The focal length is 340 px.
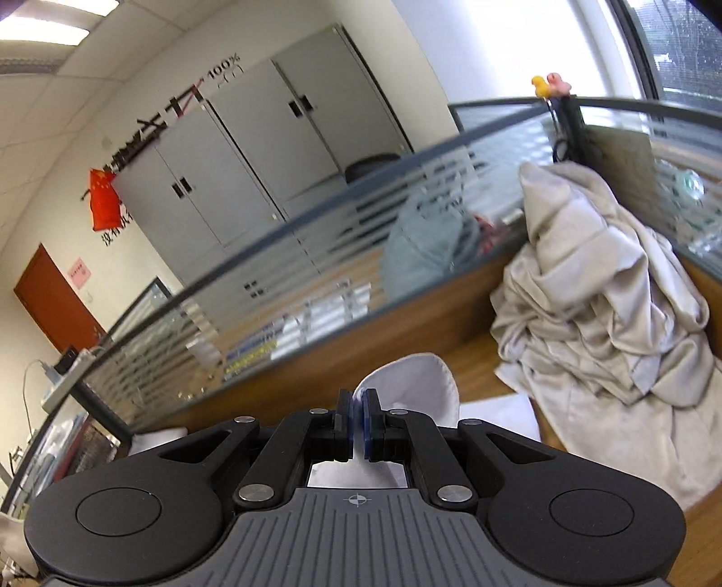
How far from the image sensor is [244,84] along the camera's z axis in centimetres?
163.6

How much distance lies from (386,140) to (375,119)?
15.2cm

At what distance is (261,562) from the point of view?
38mm

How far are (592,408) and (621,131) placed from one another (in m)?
0.413

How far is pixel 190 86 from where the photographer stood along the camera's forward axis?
1842 mm

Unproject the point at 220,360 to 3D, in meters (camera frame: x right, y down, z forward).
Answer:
(-0.277, 0.094, 0.620)

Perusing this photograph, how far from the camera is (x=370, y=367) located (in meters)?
0.635

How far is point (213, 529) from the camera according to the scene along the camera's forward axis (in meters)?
0.044

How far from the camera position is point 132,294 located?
254.1cm

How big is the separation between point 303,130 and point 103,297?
7.834 ft

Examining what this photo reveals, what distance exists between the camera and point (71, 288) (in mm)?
2372

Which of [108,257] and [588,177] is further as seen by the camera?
[108,257]

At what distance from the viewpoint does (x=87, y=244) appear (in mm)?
2248

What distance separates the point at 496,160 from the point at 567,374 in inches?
13.75

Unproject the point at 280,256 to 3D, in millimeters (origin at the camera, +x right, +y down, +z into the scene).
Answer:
(-130, -89, 525)

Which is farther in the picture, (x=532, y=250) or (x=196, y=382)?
(x=196, y=382)

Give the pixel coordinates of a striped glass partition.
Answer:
[280, 298]

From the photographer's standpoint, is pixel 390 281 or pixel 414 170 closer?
pixel 414 170
